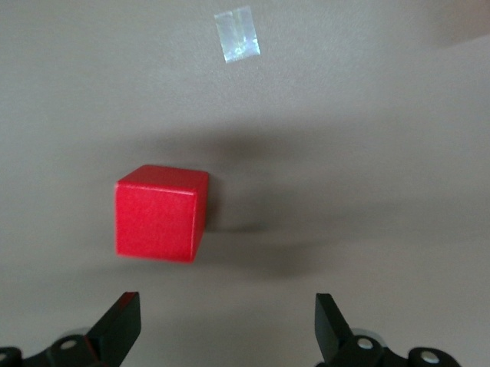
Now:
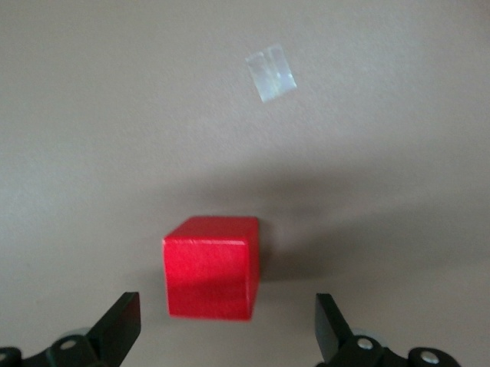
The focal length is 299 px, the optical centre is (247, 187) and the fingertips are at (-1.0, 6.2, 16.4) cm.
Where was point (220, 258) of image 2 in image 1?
[170, 205]
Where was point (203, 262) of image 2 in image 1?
[153, 208]
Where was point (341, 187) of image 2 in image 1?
[292, 152]
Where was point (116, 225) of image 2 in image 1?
[66, 165]
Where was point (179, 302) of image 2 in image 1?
[127, 242]
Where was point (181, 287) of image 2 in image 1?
[130, 229]
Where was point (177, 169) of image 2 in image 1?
[133, 116]
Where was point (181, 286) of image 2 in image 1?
[130, 228]
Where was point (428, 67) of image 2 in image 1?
[377, 57]
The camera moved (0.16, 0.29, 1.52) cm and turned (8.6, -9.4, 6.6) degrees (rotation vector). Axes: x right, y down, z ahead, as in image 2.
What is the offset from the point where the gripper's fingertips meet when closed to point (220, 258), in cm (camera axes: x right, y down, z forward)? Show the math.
Match in image 1: (170, 205)
Lens distortion: small
Corrected for the turn = (170, 205) rotated by (-8.6, 9.4, -6.6) degrees = (225, 256)
Shift in x = 225 - 220 = 5 px, too small to triangulate
Depth ≈ 15.4 cm
Right of the camera = (x - centre x) * depth / focal length = (220 - 247) * 15.4 / 299 = -1.4 cm
Down from the camera = (y - centre y) * depth / focal length = (258 - 187) * 15.4 / 299 = 3.7 cm
From the fingertips = (right, down, depth) - fingertips = (-1.4, 3.7, 15.4) - (-1.0, 6.2, 16.4) = (-0.4, -2.5, -1.0) cm
Between the fingers? no
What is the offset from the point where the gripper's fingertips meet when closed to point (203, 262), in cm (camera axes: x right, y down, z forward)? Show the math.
Match in image 1: (153, 208)
Lens distortion: small
Corrected for the turn = (153, 208) rotated by (-8.6, 9.4, -6.6) degrees = (209, 260)
Shift in x = 209 - 203 = 6 px, too small to triangulate
Depth ≈ 15.5 cm
Right of the camera = (x - centre x) * depth / focal length = (203 - 247) * 15.5 / 299 = -2.3 cm
Down from the camera = (y - centre y) * depth / focal length = (262 - 187) * 15.5 / 299 = 3.9 cm
From the fingertips = (right, down, depth) - fingertips = (-2.3, 3.9, 15.5) - (-1.0, 6.2, 16.4) = (-1.3, -2.3, -0.9) cm
Between the fingers? no
